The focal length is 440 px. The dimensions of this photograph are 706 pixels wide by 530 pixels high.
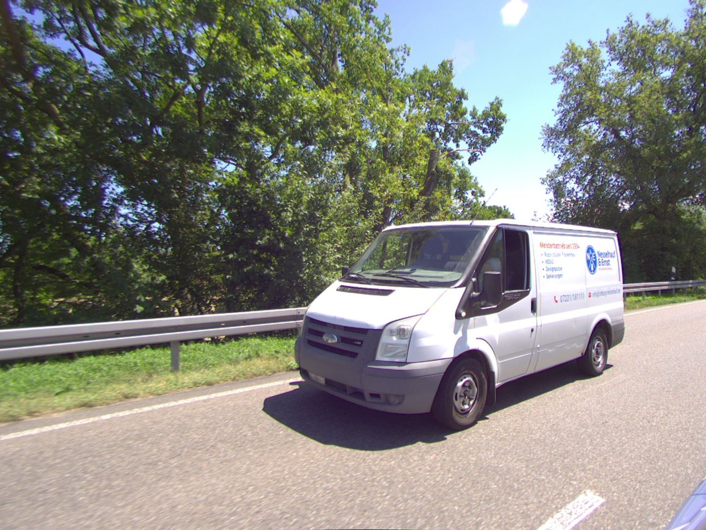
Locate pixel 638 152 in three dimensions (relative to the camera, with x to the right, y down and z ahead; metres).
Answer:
(16.47, -6.24, 24.59)

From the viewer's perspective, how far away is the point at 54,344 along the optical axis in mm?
5073

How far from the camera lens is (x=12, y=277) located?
1158 cm

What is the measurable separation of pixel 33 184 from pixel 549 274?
9.71 m

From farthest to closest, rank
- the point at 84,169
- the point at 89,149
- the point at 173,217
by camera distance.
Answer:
the point at 173,217
the point at 84,169
the point at 89,149

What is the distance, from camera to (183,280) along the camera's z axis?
428 inches

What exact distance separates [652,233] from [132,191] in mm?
27066

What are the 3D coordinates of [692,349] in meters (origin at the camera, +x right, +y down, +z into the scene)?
(5.80, 1.38, 7.29)

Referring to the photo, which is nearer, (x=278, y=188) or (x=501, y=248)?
(x=501, y=248)

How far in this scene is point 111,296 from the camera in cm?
942

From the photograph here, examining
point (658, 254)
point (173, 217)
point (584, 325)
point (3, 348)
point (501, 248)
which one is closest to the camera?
point (501, 248)

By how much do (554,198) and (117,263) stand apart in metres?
30.1

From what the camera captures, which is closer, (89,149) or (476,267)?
(476,267)

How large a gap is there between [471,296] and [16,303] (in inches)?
431

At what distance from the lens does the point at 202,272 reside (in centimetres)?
1039

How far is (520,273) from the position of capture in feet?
14.6

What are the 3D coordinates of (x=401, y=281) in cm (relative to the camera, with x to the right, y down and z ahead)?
(52, 16, 459)

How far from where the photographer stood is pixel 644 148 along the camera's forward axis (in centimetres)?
2485

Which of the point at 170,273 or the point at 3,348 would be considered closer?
the point at 3,348

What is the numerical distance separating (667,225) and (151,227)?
28690 millimetres

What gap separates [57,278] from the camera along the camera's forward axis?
13802 millimetres

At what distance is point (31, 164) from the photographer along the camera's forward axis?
11019 mm

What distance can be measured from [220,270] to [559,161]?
30.8 metres
